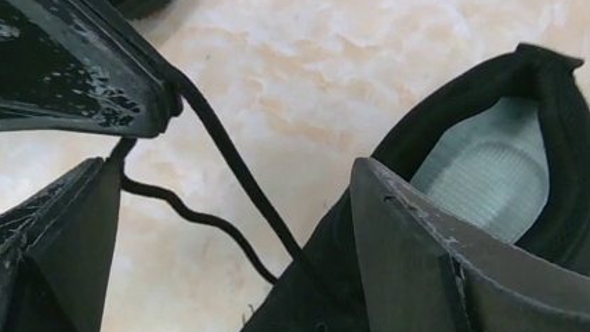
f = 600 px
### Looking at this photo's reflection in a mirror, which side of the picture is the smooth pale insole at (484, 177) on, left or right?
Left.

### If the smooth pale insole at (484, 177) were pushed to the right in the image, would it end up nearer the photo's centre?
No.

